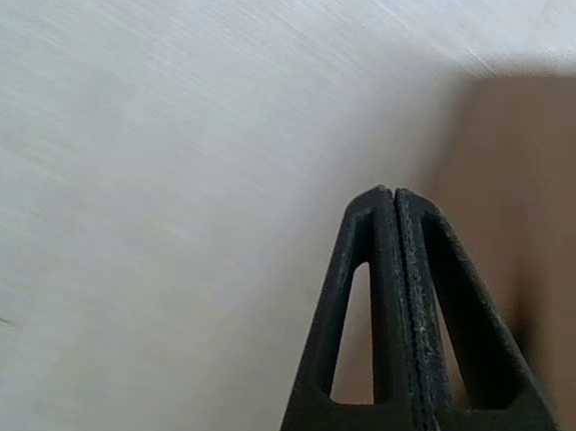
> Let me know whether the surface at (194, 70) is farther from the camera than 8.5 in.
Yes.
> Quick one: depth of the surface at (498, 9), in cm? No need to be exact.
~37 cm.
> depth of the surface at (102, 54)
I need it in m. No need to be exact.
~0.33 m.
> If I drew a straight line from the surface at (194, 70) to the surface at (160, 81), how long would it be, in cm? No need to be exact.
~2 cm.
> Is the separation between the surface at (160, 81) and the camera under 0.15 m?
No.
